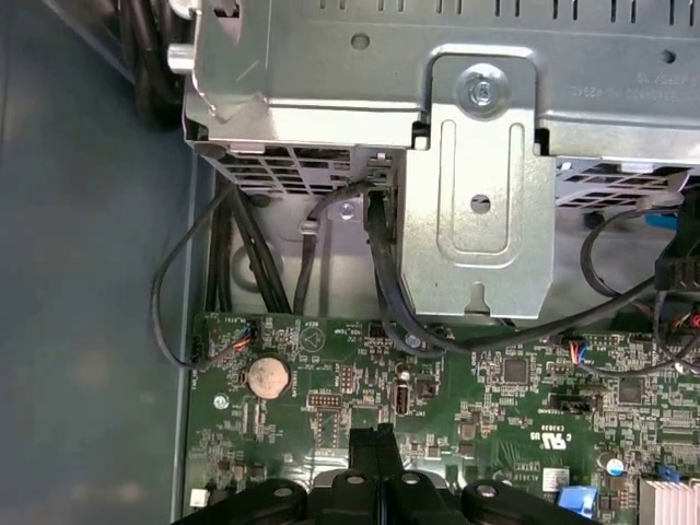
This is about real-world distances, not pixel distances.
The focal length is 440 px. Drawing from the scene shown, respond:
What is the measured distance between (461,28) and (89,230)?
13.5cm

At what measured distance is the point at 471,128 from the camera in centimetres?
13.9

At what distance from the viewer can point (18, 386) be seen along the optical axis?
0.357ft

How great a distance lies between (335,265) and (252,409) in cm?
8.5

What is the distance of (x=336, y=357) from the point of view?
0.713ft

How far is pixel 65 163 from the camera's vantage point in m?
0.12

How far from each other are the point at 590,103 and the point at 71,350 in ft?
0.59

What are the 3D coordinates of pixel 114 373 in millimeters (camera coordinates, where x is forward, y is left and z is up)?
(154, 83, -38)

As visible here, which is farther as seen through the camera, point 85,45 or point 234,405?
point 234,405

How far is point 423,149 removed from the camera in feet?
0.46

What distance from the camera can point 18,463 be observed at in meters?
0.11

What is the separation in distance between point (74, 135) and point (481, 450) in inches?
8.47

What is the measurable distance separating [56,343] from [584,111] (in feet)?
0.58

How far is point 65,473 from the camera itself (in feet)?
0.42

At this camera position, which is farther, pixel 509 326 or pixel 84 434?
pixel 509 326

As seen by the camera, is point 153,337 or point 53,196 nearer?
point 53,196

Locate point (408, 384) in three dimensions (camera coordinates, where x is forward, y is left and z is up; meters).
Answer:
(0.214, -0.030, -0.058)

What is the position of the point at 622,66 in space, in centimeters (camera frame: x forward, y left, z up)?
(13.9, -8.9, 6.5)

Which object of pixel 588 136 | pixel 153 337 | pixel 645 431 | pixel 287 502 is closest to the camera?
pixel 287 502

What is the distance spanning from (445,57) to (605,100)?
5.3 cm

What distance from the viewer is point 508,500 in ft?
0.32

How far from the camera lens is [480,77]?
139 mm

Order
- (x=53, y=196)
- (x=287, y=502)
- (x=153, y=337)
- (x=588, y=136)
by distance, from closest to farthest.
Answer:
(x=287, y=502)
(x=53, y=196)
(x=588, y=136)
(x=153, y=337)
